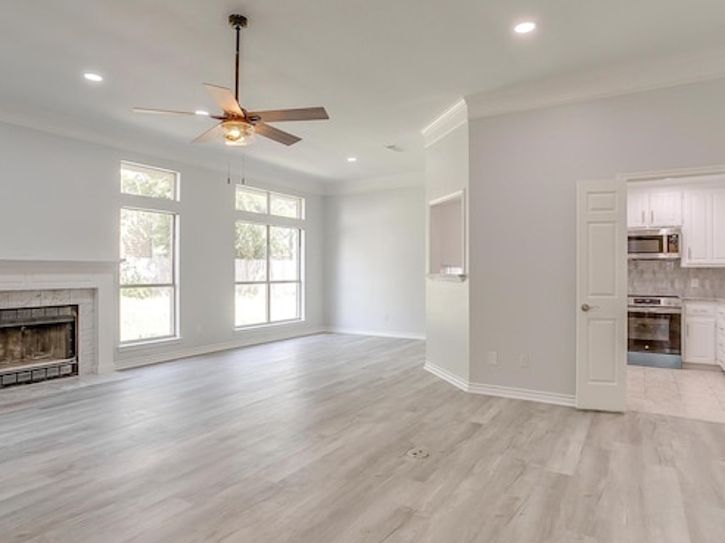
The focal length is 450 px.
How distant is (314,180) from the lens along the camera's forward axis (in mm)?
9395

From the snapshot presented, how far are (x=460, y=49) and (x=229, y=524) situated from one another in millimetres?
3851

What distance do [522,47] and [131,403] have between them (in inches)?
195

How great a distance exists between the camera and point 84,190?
227 inches

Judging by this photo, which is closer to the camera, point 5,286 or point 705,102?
point 705,102

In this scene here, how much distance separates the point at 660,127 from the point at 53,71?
5.63 meters

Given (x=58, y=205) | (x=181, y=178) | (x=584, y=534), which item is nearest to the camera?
(x=584, y=534)

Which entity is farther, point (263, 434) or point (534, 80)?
point (534, 80)

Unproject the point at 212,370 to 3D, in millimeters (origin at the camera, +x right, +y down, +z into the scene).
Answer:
(-2028, 1338, 6012)

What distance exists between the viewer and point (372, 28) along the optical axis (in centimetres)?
348

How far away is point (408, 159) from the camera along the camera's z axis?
762 centimetres

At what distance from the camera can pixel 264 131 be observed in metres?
3.57

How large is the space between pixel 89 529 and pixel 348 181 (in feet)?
26.2

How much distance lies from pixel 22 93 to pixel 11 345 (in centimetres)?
284

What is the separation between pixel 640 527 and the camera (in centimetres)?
232

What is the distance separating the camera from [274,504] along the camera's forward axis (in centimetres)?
255

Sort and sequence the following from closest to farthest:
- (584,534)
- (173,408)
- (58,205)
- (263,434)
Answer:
(584,534)
(263,434)
(173,408)
(58,205)

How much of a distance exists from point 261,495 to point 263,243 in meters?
6.36

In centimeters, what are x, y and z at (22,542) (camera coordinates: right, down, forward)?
(-168, 134, 218)

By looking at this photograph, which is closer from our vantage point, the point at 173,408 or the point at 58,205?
the point at 173,408

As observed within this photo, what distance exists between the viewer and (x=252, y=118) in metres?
3.41

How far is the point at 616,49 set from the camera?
3808 millimetres

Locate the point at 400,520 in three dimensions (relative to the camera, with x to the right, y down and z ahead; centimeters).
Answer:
(20, 134, 239)
